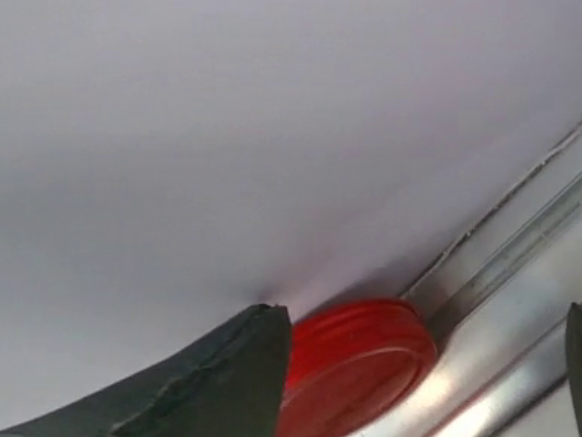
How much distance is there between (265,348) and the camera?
135 mm

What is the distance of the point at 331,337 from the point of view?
0.173 meters

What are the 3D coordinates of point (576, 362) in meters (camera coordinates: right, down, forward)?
(0.060, 0.030, 0.129)

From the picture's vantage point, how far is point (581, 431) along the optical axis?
12.5 centimetres

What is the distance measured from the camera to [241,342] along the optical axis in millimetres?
121

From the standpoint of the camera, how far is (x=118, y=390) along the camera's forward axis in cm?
10.0

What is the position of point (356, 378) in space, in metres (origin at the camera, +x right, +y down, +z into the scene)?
(0.018, 0.043, 0.178)

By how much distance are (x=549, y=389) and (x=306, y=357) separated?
6.3 cm

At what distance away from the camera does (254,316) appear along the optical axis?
13.5 centimetres

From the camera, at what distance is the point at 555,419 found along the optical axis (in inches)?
5.78

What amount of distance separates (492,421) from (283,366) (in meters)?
0.056

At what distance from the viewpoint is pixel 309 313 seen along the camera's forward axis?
180 millimetres

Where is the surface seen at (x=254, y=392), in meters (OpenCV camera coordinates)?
(-0.006, 0.033, 0.128)

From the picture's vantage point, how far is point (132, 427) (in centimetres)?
8.4
